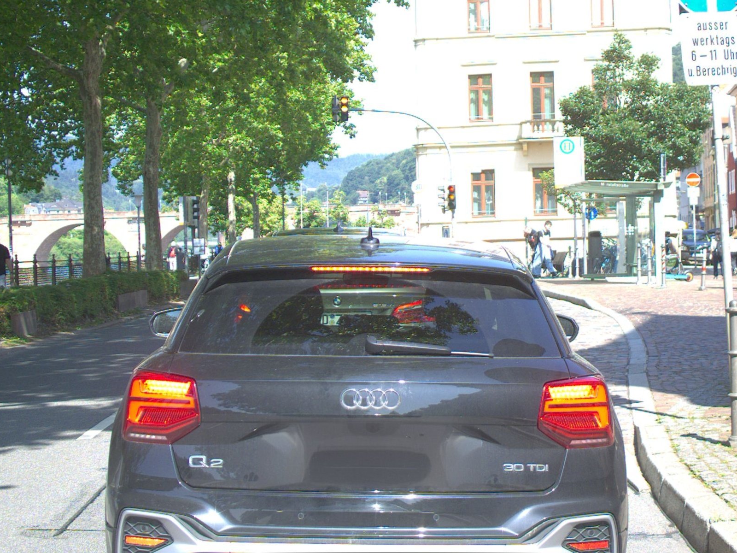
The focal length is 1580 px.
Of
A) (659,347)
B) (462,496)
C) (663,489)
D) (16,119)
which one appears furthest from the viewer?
(16,119)

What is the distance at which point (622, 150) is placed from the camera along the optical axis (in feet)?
141

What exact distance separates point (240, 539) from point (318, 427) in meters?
0.47

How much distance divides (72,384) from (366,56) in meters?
32.6

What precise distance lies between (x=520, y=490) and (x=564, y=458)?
20cm

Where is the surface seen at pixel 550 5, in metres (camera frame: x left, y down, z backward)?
(-7.93, -11.71, -68.52)

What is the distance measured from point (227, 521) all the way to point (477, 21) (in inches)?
2568

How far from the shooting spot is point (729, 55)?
35.9 feet

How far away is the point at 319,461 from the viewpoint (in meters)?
4.97

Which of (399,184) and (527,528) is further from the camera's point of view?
(399,184)

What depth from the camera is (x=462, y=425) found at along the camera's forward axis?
16.1 feet

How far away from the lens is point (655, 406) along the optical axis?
13125 millimetres

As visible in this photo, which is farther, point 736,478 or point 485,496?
point 736,478

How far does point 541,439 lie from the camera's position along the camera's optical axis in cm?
499

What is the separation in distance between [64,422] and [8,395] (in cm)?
348

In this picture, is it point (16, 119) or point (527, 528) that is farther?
point (16, 119)

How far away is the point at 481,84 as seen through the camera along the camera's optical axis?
68.9 metres

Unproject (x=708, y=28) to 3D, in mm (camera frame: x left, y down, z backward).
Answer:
(-2359, -1708, -10911)

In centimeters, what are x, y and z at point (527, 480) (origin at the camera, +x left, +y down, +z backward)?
(-50, 64, -496)

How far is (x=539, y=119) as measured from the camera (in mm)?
67773

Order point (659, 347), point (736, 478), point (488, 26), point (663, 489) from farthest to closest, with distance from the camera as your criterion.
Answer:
point (488, 26), point (659, 347), point (663, 489), point (736, 478)

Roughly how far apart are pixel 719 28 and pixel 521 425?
6.70m

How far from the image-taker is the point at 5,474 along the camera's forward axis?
10.2 meters
